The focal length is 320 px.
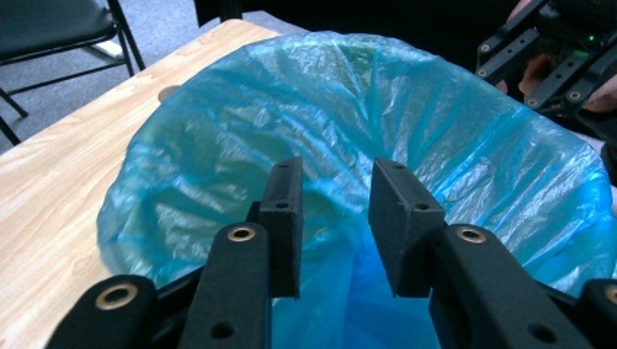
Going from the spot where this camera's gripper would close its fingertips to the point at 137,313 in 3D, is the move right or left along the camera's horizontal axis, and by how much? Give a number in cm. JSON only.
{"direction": "left", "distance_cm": 3.8}

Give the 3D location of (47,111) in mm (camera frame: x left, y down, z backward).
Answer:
(1056, -258, -1267)

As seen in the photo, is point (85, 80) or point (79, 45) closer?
point (79, 45)

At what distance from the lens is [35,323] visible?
0.877ft

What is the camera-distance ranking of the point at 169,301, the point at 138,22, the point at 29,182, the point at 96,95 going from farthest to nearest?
the point at 138,22
the point at 96,95
the point at 29,182
the point at 169,301

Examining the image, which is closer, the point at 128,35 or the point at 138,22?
the point at 128,35

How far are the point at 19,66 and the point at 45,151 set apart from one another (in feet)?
4.922

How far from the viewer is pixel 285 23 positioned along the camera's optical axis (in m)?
1.739

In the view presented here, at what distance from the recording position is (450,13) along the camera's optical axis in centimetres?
108.9

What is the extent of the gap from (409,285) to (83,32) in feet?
3.672

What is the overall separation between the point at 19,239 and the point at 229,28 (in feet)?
1.546

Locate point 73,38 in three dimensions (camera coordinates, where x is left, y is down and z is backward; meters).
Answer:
(0.650, -0.378, -0.867)

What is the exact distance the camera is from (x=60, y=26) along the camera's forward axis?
2.834 ft

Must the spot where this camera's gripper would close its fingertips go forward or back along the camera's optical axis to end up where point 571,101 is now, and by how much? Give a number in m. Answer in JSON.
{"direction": "forward", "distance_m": 0.084}

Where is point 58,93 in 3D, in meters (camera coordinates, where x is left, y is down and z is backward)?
(1.062, -0.346, -1.333)

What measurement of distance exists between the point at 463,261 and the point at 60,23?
117.1cm

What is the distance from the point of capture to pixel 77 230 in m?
0.322

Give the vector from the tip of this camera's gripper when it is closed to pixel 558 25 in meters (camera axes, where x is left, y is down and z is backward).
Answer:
(-0.162, -0.110, -0.102)

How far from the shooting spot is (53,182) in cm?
35.6

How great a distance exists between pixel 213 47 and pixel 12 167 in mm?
339

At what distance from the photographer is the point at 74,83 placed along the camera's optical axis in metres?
1.385

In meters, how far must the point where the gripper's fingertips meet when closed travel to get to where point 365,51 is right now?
0.126

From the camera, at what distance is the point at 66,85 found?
1.372 meters

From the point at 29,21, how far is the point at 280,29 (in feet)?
3.758

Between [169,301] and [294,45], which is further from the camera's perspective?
[294,45]

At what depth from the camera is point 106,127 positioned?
41.6 cm

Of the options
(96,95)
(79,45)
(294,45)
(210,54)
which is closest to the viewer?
(294,45)
